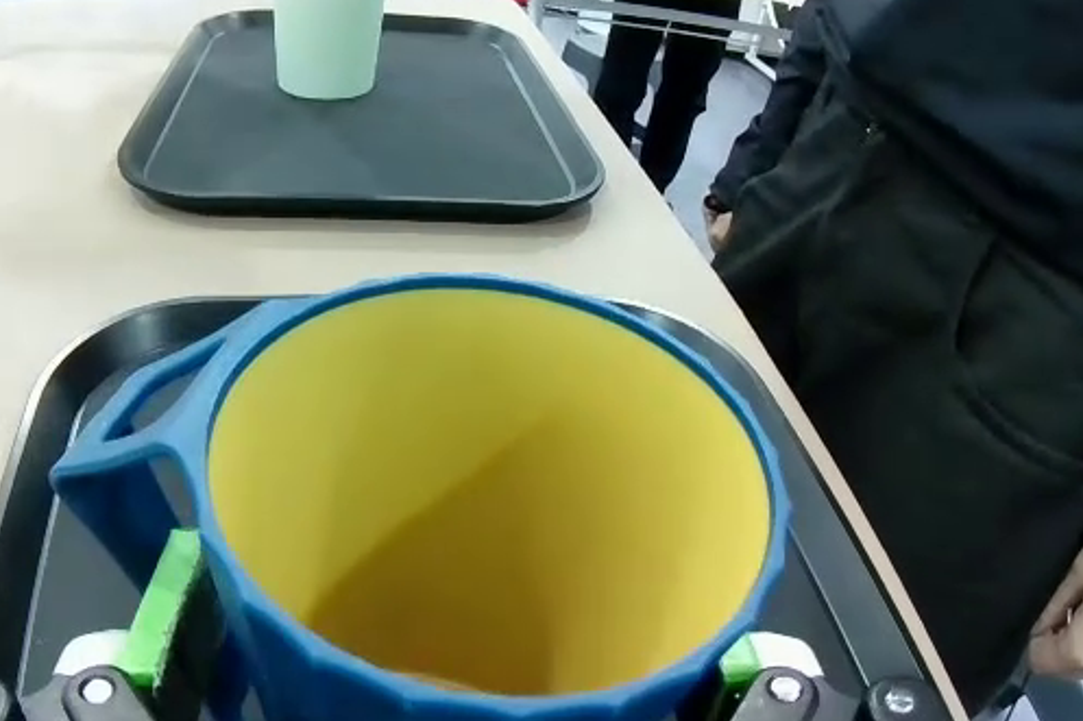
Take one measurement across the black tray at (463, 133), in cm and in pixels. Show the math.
Actual span ≈ 26.6 cm
Opposite edges: (144, 109), (575, 122)
Apparent span = √((575 - 144)² + (122 - 109)²) = 431 px
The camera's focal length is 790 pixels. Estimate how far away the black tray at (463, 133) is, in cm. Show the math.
Depth = focal length × actual span / apparent span = 790 × 26.6 / 431 = 48.8 cm
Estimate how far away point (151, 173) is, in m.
0.401
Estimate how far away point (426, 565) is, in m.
0.151
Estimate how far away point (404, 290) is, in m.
0.122
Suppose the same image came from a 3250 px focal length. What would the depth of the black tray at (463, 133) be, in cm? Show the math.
Depth = focal length × actual span / apparent span = 3250 × 26.6 / 431 = 200.6 cm
